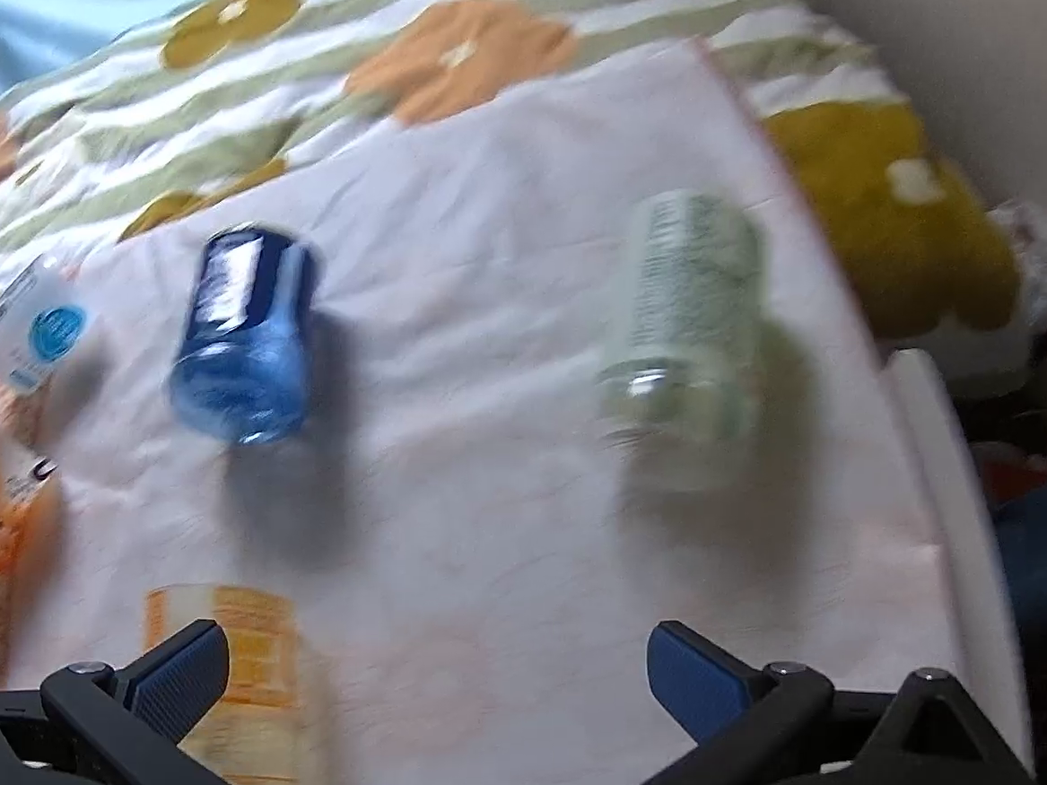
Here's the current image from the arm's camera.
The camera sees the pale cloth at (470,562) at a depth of 26 centimetres.
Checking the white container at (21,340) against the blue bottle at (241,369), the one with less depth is the blue bottle.
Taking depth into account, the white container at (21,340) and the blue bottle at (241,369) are 18 centimetres apart.
